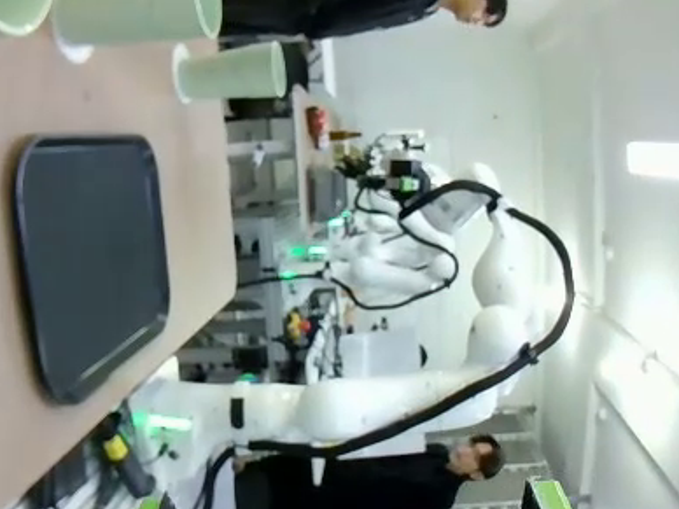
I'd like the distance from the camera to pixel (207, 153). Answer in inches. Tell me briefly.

Looks like 43.9 inches.

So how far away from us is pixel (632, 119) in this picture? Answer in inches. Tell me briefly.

Approximately 142.4 inches.

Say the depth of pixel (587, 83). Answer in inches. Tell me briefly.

Estimated at 169.4 inches.

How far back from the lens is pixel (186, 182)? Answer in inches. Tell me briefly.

Its depth is about 39.1 inches.

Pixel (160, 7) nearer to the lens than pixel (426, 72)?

yep

